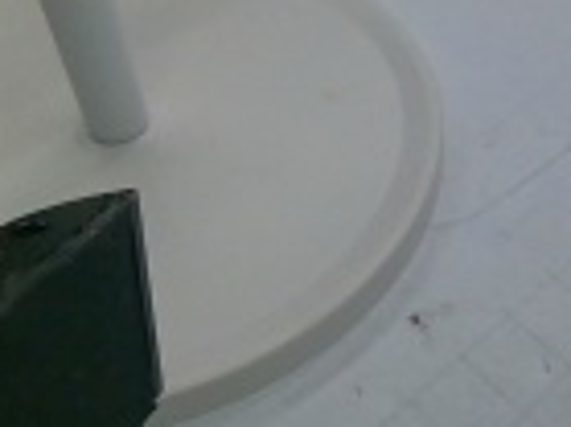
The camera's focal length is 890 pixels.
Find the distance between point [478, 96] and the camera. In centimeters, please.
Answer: approximately 31.1cm
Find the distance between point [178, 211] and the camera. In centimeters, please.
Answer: approximately 27.6cm
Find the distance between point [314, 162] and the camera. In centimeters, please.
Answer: approximately 28.4cm
